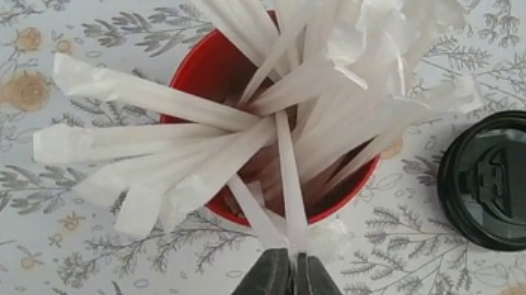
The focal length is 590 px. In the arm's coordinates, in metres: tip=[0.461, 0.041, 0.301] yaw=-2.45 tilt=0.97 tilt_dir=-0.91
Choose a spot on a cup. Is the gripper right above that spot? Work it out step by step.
Cup: at (204, 69)
Where the gripper would land: (278, 256)
Error right in the picture: about -0.039 m
Error up in the picture: about 0.092 m
Picture right, in the arm's axes = (cos(yaw), sin(yaw)) = (cos(-2.45), sin(-2.45)) = (-0.770, -0.638)
Picture up, in the arm's axes = (-sin(yaw), cos(yaw)) = (0.638, -0.770)
Move = error right * picture right + error up * picture up = -0.039 * (-0.770, -0.638) + 0.092 * (0.638, -0.770) = (0.089, -0.046) m
Goal = tip + move = (0.461, 0.041) + (0.089, -0.046) = (0.550, -0.005) m
Distance to move = sqrt(0.089^2 + (-0.046)^2) = 0.100 m
Lined up (within 0.02 m)? 0.100 >= 0.02, so no
